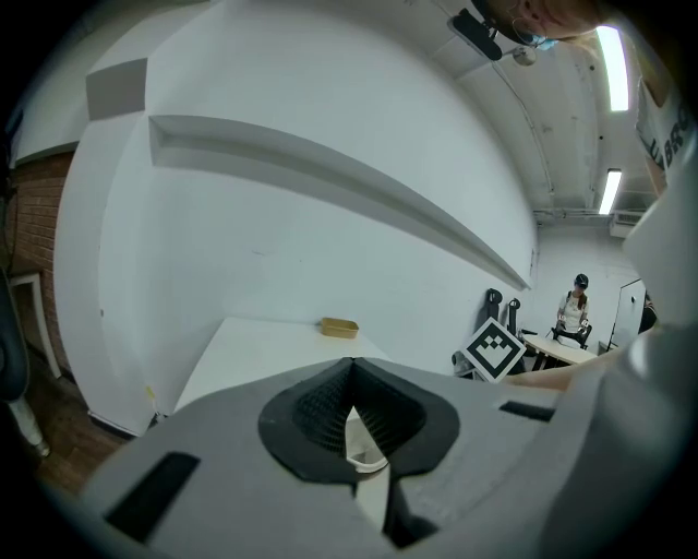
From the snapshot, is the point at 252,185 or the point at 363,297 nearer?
the point at 252,185

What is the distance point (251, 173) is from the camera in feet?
1.896

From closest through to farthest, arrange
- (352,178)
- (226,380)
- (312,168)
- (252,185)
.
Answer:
(226,380) → (252,185) → (312,168) → (352,178)

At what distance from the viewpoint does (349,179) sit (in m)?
0.772

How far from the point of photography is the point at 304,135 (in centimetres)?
50.5

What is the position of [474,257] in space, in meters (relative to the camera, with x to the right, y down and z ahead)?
(1.234, -0.206, 1.395)

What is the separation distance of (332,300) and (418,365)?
0.969 meters

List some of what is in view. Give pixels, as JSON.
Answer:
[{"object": "tray", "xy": [338, 326]}]

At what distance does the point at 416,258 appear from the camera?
3.362ft

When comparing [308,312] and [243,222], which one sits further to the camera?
[308,312]

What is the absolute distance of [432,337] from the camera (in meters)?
1.226

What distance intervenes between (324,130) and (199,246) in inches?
27.39

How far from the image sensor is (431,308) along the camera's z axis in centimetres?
116.1

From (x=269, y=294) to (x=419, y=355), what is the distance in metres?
1.171

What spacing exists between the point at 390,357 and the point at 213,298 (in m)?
1.079

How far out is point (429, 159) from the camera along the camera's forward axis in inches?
31.00

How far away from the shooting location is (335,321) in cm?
79.0

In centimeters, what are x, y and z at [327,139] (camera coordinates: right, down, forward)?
(-9.0, -55.9, 54.4)
